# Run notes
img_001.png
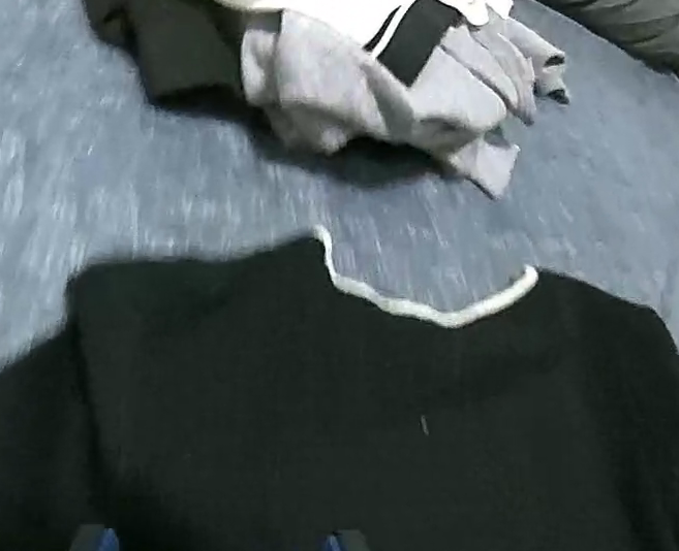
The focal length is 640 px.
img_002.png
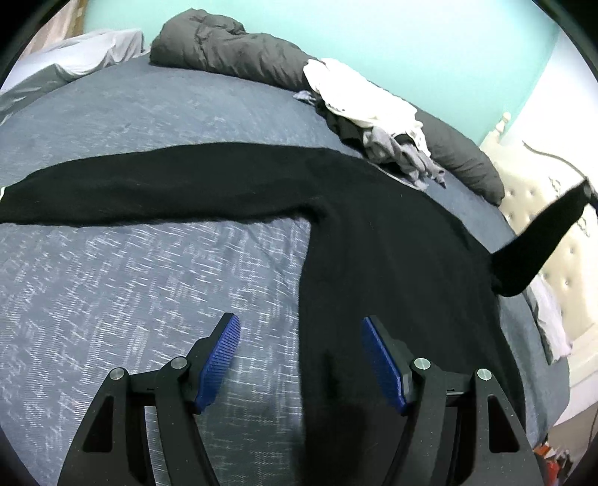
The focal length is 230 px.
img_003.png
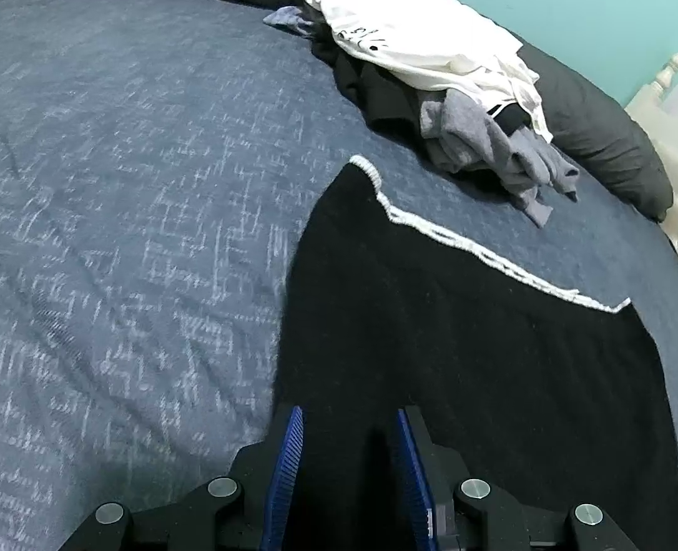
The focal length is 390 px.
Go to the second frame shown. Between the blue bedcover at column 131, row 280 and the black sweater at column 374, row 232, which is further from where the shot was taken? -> black sweater
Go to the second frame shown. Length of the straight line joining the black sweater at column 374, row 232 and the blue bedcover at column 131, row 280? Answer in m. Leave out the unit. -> 0.272
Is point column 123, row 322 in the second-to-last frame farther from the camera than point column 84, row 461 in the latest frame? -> Yes
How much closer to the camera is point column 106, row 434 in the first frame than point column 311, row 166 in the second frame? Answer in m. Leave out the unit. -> 0.127
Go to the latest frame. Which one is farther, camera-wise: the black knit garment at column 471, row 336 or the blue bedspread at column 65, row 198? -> black knit garment
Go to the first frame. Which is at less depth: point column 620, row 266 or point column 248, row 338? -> point column 248, row 338
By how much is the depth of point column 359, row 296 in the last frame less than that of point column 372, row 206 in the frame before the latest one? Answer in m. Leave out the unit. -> 0.147
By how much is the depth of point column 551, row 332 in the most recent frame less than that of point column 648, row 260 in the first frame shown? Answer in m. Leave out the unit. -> 0.288
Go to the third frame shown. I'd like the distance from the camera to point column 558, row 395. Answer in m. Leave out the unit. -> 0.220
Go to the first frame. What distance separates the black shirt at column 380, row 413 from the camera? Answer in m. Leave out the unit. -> 0.273
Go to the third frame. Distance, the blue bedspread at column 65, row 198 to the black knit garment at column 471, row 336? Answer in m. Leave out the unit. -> 0.241
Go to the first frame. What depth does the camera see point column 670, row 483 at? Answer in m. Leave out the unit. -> 0.326
